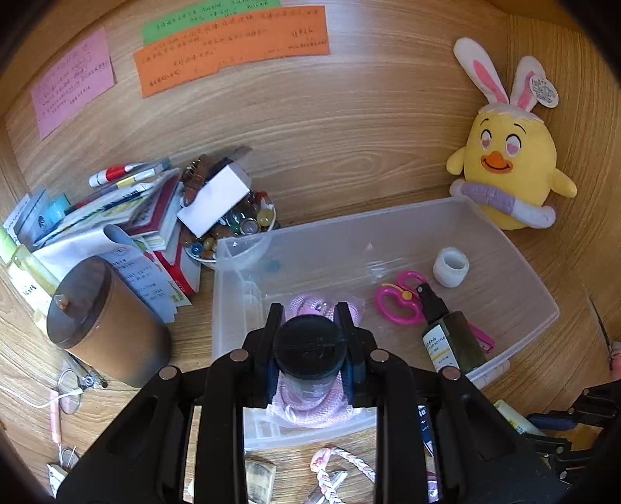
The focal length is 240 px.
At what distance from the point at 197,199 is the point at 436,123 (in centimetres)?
32.5

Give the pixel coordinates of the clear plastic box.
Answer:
[504,240]

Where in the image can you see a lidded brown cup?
[104, 321]

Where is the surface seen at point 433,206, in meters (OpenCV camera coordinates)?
(0.122, -0.044, 0.211)

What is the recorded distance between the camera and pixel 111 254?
155 millimetres

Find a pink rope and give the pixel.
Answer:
[310, 407]

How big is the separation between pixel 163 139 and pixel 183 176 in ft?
0.174

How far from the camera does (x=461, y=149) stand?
0.297 metres

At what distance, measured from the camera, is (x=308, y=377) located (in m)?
0.072

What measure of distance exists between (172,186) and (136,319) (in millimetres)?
134

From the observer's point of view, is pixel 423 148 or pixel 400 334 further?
pixel 423 148

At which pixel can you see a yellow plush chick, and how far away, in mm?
(508,170), 203 mm

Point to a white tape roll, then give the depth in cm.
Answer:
[450,267], 20.8 cm

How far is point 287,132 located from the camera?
0.250 metres

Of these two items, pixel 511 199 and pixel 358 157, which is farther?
pixel 358 157

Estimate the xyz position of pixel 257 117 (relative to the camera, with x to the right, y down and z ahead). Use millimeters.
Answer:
(-58, -147, 229)

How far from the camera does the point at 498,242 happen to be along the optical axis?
176 mm

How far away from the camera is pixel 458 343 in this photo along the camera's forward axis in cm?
14.2

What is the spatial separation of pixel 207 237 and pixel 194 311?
0.280 ft

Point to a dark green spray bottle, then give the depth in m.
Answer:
[450, 341], 0.146 m

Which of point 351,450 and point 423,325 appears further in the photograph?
point 423,325

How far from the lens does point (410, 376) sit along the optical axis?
6.5 centimetres

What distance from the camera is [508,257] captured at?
6.50 inches
